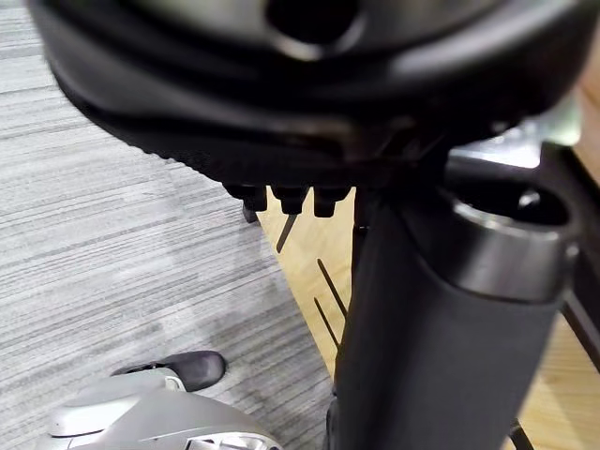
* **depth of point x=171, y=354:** 55.4 centimeters
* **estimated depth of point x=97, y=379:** 50.6 centimeters
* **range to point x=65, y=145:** 64.6 centimeters
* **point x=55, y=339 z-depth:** 51.1 centimeters
